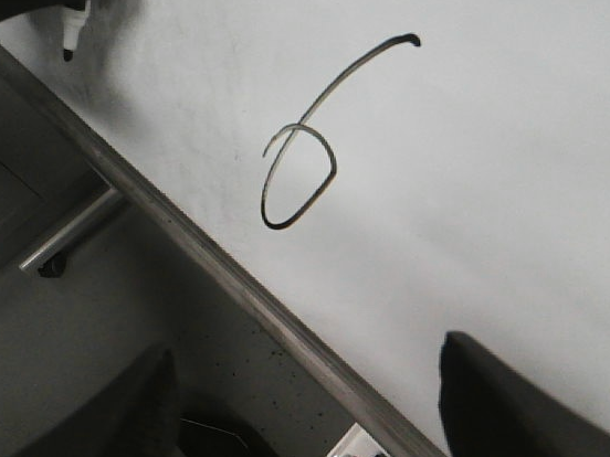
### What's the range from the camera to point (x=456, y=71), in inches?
about 7.6 inches

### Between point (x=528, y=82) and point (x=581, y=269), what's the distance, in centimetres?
about 6.4 centimetres

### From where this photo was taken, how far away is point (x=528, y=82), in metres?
about 0.178 metres

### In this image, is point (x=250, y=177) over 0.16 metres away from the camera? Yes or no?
yes

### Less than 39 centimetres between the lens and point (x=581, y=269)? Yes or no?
yes

